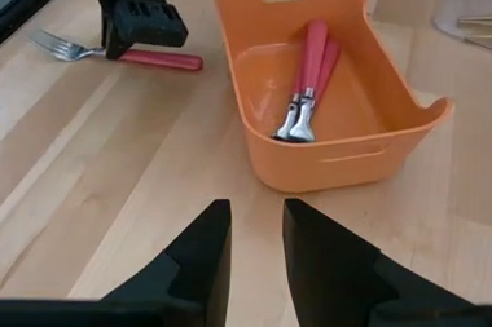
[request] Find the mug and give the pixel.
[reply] I'd need a view that shows the mug, and this one doesn't.
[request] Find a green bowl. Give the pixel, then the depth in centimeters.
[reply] I can't spot any green bowl.
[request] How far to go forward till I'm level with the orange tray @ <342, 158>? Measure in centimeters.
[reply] 17.5 centimetres.
